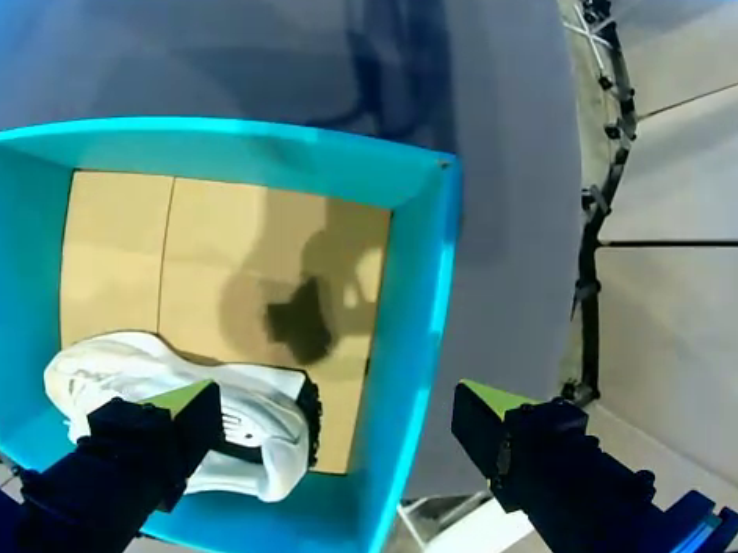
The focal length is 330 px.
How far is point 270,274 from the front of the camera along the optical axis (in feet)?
0.950

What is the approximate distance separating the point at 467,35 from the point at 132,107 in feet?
1.305

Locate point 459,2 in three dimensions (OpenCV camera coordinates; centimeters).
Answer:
(12.7, -34.5, 30.4)

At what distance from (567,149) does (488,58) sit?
5.79 inches

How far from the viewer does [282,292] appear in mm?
292

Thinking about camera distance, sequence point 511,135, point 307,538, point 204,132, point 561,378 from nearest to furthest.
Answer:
point 204,132, point 307,538, point 511,135, point 561,378

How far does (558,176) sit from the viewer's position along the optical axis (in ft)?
1.100

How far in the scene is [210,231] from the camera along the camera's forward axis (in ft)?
0.914

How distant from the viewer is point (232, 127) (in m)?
0.150

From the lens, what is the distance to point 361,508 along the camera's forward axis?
230 millimetres

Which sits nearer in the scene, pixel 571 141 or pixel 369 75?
pixel 369 75

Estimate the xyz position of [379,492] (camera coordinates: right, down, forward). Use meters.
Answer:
(0.011, 0.151, 0.196)

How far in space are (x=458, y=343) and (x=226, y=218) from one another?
0.257 metres

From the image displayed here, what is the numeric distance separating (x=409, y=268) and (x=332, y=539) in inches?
9.06

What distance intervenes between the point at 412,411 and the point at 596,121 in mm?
1710

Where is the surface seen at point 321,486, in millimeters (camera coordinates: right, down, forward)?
(-43, 215, 287)

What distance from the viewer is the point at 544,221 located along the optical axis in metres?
0.335

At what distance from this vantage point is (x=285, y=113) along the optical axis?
286mm

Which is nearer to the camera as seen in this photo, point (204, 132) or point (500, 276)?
point (204, 132)

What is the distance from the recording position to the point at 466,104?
31.2 cm

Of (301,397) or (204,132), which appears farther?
(301,397)

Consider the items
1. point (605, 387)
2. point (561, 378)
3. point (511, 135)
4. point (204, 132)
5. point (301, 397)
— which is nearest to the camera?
point (204, 132)

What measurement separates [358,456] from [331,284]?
0.543 feet
